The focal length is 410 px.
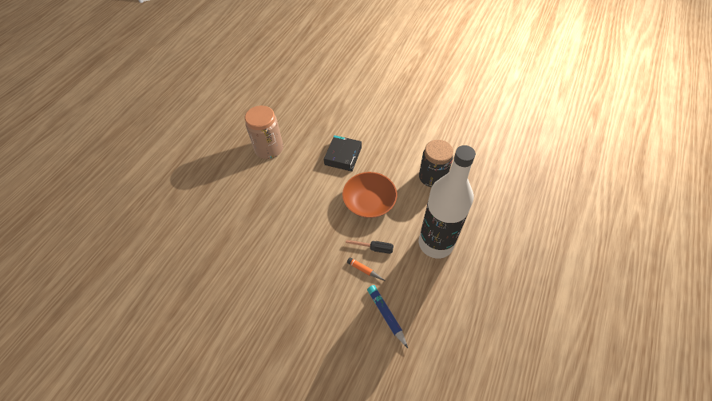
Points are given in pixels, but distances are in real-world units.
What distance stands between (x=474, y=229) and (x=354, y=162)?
0.319m

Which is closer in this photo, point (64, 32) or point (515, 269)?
point (515, 269)

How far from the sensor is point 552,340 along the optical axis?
76.6cm

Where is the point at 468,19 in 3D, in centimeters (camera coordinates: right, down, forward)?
(36.0, -58.0, 131.1)

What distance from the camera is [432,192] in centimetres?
72.2

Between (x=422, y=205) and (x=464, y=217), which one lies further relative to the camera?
(x=422, y=205)

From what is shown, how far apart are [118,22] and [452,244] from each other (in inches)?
50.39

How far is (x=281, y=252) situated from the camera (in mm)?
873

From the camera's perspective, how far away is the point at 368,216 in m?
0.881

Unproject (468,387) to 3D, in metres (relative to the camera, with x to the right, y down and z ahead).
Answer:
(0.201, 0.331, 0.725)

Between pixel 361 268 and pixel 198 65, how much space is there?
2.666ft

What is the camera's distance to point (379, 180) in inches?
37.32

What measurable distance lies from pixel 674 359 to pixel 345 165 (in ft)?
2.450

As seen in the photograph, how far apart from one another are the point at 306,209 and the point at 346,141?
0.666 ft

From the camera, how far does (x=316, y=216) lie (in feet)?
3.020

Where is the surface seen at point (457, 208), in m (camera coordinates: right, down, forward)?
(0.175, 0.014, 0.700)

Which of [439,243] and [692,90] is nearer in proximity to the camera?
[439,243]

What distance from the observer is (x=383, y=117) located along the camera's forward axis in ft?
3.553

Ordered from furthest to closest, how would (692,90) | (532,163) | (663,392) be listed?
(692,90) > (532,163) > (663,392)

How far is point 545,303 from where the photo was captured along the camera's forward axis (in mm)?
804

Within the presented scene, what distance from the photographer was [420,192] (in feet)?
3.121

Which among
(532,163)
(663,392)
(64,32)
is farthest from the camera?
(64,32)

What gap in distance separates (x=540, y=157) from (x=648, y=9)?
0.786m
